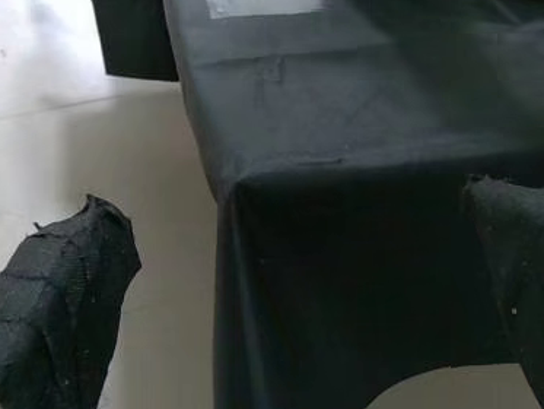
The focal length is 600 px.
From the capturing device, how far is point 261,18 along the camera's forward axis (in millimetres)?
254

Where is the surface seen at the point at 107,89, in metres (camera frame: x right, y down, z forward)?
(-0.331, -0.230, 1.167)

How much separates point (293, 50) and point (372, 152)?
0.216ft

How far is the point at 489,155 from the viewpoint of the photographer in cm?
20.3

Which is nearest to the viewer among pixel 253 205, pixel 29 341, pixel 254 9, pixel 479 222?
pixel 29 341

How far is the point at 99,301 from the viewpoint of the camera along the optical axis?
8.7 cm

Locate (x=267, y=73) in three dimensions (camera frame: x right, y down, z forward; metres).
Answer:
(-0.002, -0.051, 0.228)

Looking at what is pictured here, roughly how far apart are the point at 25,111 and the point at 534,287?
1.158 m

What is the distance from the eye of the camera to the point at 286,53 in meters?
0.238

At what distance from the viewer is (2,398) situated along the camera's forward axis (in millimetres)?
62

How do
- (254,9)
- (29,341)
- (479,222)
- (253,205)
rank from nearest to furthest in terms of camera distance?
(29,341)
(479,222)
(253,205)
(254,9)

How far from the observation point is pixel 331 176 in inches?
7.57

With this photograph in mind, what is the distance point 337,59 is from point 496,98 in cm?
6.4

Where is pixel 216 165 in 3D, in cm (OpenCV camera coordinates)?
(-1.8, -1.3, 19.3)

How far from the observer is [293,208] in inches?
7.55

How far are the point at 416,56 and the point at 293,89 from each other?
0.190ft

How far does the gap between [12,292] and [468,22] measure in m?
0.241

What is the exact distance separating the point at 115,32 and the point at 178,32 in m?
0.833

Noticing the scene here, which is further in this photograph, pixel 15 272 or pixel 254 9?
pixel 254 9

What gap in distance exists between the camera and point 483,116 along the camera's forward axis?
8.55 inches

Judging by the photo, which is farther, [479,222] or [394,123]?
[394,123]

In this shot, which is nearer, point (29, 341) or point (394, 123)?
point (29, 341)

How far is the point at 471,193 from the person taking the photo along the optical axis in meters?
0.106
